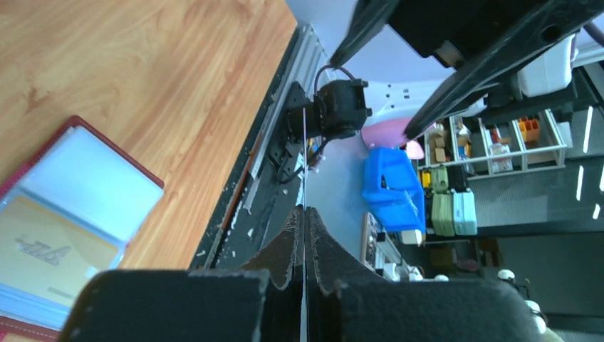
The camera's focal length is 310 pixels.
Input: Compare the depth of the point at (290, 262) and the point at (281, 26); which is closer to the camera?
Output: the point at (290, 262)
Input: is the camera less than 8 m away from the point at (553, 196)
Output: yes
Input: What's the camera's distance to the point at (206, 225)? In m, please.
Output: about 0.37 m
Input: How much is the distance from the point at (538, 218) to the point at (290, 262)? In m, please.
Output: about 4.71 m
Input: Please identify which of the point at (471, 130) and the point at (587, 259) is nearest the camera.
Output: the point at (587, 259)
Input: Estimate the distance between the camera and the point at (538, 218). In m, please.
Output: about 3.78 m
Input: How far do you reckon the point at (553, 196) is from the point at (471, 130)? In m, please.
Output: about 1.39 m
